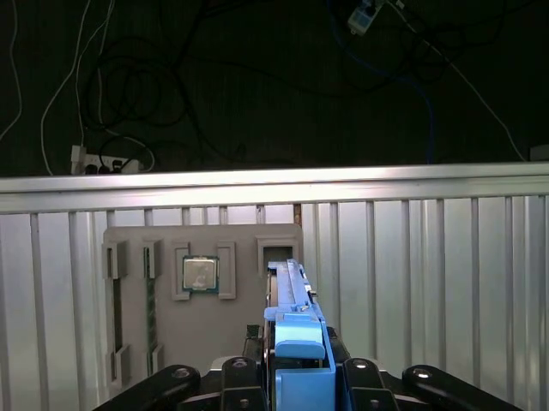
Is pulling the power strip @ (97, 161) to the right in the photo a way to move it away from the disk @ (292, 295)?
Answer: no
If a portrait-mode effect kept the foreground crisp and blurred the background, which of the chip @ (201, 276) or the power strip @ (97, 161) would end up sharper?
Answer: the chip
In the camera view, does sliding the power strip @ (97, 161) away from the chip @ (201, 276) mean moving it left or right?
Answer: left
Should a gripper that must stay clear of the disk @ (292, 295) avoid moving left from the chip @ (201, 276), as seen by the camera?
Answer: no
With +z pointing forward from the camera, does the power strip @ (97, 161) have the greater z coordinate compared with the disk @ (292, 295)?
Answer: yes
